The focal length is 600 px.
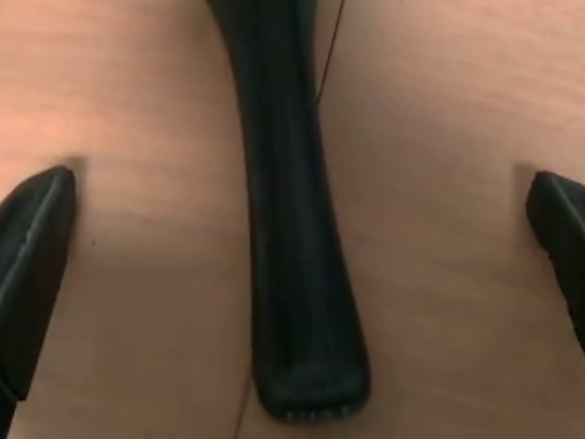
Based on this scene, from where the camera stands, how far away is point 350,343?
12.4 centimetres

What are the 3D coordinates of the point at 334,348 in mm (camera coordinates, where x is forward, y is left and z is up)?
(122, -8, -26)

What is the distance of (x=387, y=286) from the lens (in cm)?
13.5

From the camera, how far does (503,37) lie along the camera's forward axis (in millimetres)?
150

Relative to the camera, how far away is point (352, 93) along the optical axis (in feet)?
0.481

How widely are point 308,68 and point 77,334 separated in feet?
0.263

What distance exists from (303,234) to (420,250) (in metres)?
0.029

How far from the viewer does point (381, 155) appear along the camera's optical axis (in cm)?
14.3

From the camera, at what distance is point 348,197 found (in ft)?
0.460

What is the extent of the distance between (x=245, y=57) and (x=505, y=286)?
0.258ft

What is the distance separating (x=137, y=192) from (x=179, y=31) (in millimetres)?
43

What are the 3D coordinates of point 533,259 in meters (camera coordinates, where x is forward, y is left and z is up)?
(0.137, -0.054, -0.009)

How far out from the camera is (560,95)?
14.7 cm

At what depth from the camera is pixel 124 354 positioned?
0.129m
